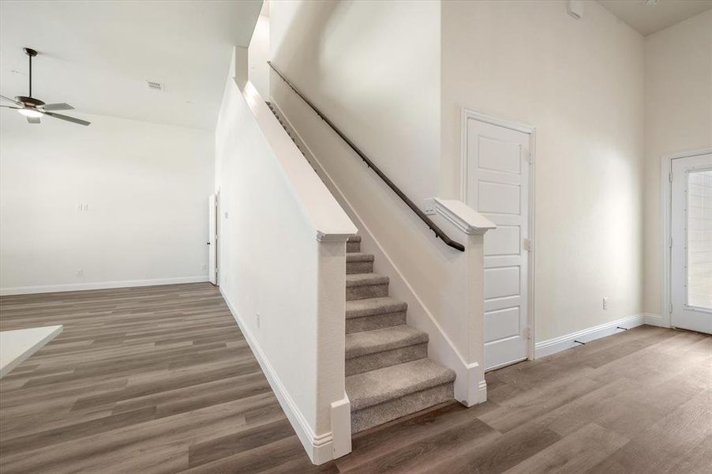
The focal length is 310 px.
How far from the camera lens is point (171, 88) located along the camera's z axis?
16.8ft

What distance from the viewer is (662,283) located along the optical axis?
4.01 meters

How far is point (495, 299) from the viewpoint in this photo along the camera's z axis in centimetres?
270

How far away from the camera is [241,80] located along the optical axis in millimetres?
4078

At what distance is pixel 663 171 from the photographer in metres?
4.00

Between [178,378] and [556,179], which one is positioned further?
[556,179]

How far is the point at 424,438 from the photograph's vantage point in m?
1.82

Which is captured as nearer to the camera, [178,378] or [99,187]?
[178,378]

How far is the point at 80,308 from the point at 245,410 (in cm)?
431

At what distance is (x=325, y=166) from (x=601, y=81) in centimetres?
341

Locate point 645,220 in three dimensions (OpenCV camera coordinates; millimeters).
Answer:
(3875, -227, 4133)

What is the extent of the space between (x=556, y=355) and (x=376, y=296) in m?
1.93

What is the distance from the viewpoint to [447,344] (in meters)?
2.28

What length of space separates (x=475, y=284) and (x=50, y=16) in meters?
5.16

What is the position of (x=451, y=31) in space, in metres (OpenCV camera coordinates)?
(0.74, -1.59, 2.38)

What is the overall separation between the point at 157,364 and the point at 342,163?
2776 mm

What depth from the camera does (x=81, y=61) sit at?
4266mm

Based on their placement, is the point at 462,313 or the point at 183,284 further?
the point at 183,284

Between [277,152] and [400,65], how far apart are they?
4.70 feet

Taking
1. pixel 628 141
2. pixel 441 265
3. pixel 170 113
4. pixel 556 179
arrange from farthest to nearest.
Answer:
pixel 170 113, pixel 628 141, pixel 556 179, pixel 441 265

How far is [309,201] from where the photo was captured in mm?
1692

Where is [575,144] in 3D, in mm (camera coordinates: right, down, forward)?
(2364, -989, 3318)

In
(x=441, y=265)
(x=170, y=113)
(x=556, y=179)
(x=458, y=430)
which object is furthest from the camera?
(x=170, y=113)
